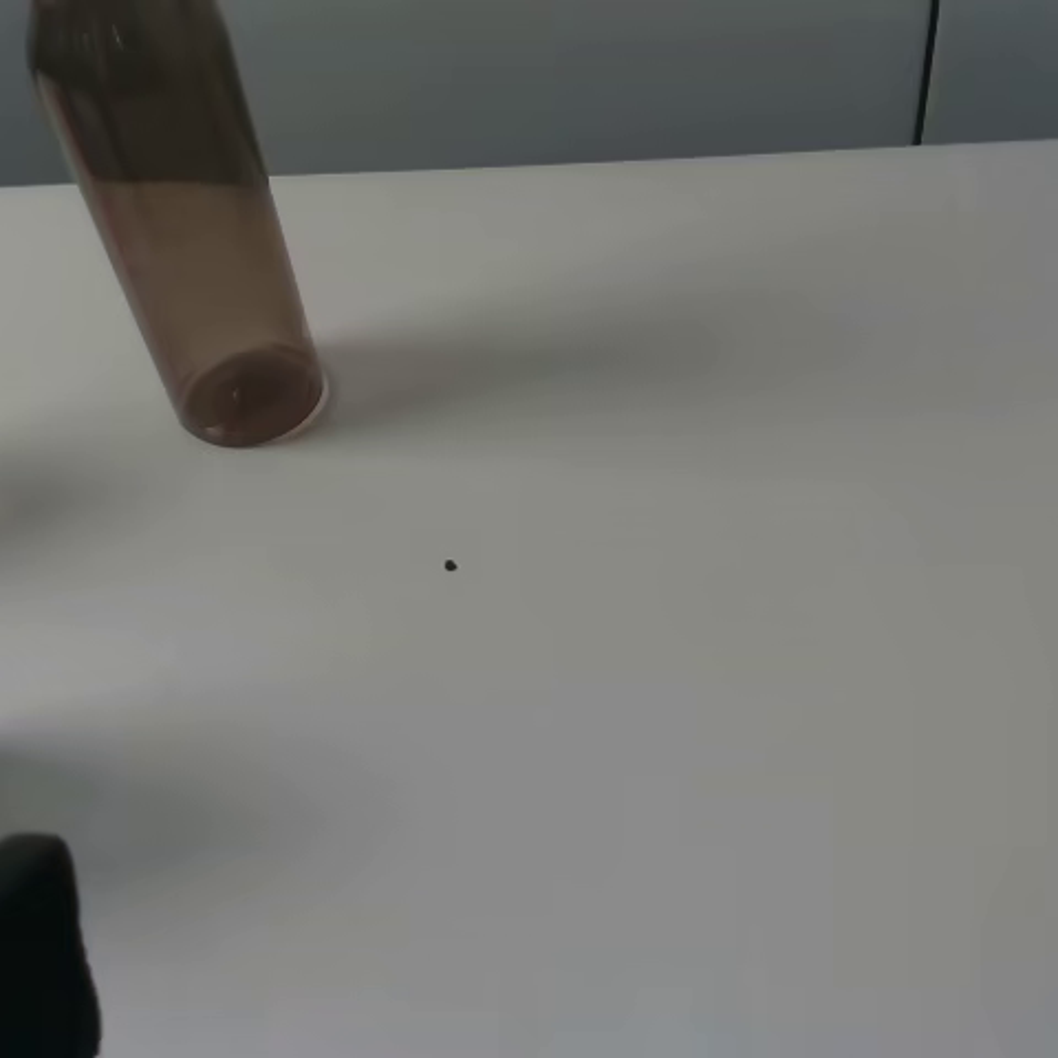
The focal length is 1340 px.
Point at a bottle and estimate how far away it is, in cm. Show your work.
Position in the image: (179, 210)
Edge pixels: (99, 235), (269, 188)
Size in pixels = √((269 - 99)² + (235 - 188)²) = 176 px
Physical size ≈ 6.2 cm
Depth = focal length · physical size / size in pixels = 1340 · 6.2 / 176 = 47.2 cm
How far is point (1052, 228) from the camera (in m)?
0.618
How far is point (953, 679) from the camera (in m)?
0.446
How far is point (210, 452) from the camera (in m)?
0.549
